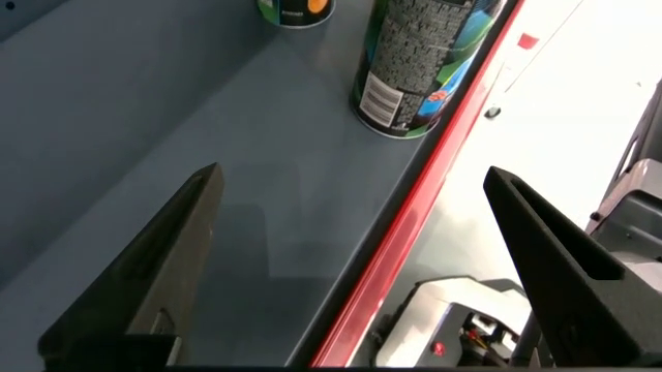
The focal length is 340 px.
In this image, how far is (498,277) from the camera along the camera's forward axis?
968 mm

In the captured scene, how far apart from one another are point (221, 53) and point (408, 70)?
15.0cm

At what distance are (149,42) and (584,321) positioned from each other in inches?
11.88

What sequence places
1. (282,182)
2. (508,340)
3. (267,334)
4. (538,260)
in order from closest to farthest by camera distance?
1. (538,260)
2. (267,334)
3. (282,182)
4. (508,340)

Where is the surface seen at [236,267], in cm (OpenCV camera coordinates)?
(-5.3, 4.1, 18.8)

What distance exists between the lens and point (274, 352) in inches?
6.71

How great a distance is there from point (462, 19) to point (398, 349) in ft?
2.753

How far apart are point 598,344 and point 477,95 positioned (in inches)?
9.17

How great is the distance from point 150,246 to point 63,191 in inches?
6.29

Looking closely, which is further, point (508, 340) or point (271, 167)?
point (508, 340)

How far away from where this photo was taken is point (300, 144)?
227 millimetres

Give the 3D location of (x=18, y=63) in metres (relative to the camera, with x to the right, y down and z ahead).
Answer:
(-0.221, -0.092, 0.238)

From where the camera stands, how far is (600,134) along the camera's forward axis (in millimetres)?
1325

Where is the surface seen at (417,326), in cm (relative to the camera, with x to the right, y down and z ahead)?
(21.8, 33.7, 86.3)

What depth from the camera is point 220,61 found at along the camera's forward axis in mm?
253

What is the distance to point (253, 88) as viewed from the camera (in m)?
0.244

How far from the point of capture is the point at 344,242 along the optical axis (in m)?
0.199

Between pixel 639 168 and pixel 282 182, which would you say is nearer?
pixel 282 182

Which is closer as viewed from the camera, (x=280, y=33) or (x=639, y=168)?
(x=280, y=33)

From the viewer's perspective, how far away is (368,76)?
8.10 inches

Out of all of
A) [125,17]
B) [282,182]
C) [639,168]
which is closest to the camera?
[282,182]

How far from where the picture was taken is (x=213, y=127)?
22.7 centimetres

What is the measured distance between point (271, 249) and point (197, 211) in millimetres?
97
